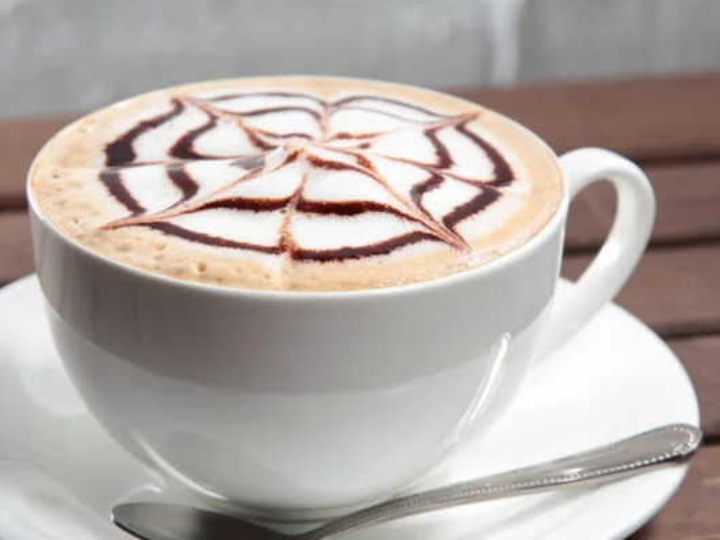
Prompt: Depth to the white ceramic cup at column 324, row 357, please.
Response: 0.340 m

